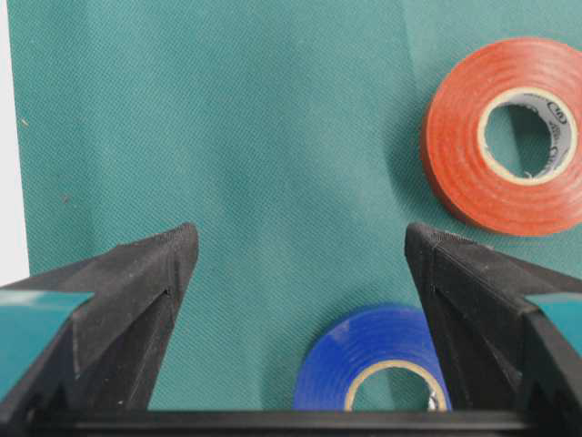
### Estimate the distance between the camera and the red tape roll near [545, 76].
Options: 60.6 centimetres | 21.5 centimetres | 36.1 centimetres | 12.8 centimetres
21.5 centimetres

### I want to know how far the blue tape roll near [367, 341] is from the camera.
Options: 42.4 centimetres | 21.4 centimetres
21.4 centimetres

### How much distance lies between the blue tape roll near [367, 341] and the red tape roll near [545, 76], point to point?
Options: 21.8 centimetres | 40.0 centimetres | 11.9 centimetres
11.9 centimetres

